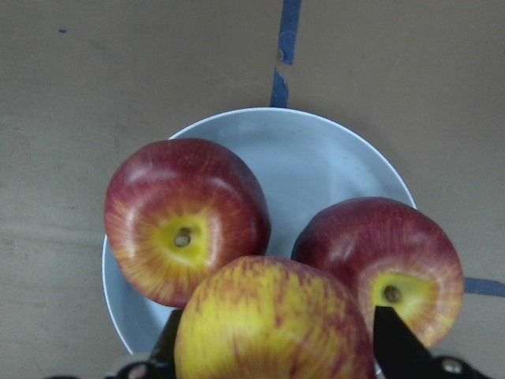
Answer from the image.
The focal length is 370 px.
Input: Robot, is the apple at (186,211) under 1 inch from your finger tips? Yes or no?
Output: no
